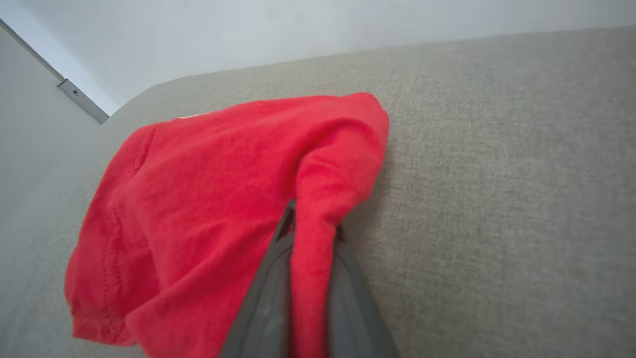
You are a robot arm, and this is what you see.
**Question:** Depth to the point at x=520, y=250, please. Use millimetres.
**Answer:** 79 millimetres.

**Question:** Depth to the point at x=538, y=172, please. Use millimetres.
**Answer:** 92 millimetres.

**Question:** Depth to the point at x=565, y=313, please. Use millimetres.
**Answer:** 65 millimetres.

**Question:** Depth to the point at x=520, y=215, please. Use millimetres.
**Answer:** 85 millimetres.

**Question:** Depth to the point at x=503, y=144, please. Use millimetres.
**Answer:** 105 millimetres.

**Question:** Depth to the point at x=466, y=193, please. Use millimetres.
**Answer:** 97 millimetres.

